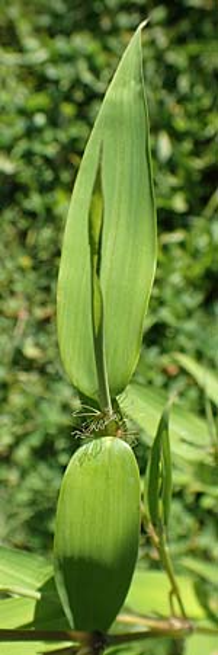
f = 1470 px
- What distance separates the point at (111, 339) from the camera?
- In this image, the depth of the point at (111, 339) is roughly 12.6 in.
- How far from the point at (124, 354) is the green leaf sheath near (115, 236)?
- distance from the green leaf sheath near (115, 236) to the point at (124, 354) is roughly 1.0 in
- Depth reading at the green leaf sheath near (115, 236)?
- In this image, the depth of the green leaf sheath near (115, 236) is roughly 12.5 in.
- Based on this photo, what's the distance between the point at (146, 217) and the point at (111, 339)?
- The direct distance between the point at (146, 217) and the point at (111, 339) works out to 1.1 in.
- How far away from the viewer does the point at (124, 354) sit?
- The range from the camera to the point at (124, 354) is 12.6 in.
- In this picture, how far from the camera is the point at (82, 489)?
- The z-distance from the camera to the point at (82, 489) is 12.2 in.
